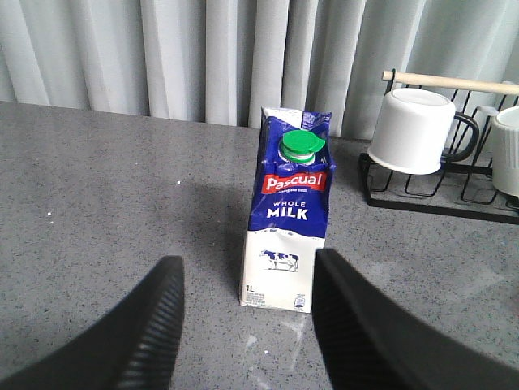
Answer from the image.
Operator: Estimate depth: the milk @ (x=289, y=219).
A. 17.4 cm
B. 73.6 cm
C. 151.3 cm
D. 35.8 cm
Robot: D
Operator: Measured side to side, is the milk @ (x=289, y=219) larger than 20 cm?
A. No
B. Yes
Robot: A
